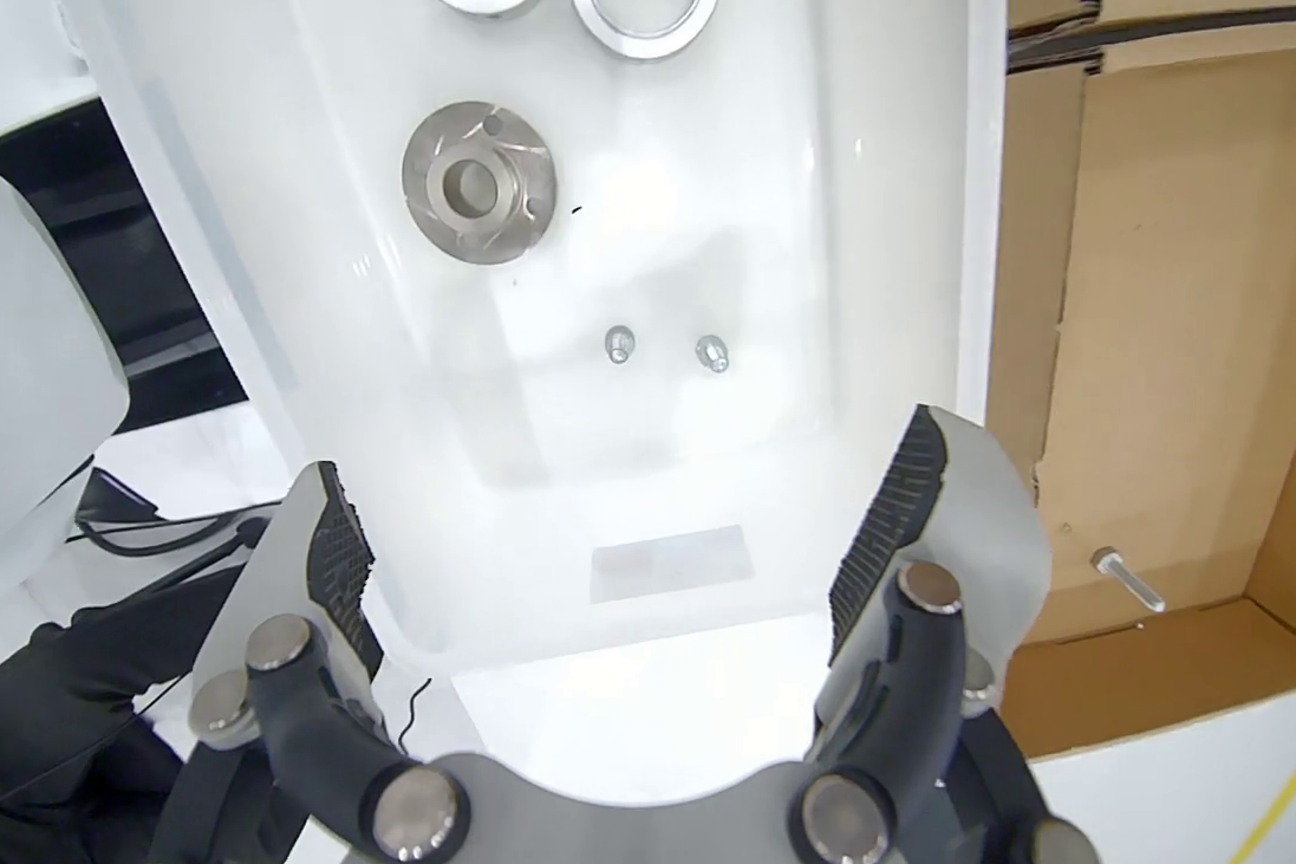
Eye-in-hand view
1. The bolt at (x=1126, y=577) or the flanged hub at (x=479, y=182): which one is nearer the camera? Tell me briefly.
The flanged hub.
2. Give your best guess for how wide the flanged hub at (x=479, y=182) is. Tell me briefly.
0.053 meters, roughly.
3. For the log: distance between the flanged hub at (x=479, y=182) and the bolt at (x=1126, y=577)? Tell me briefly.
0.368 meters
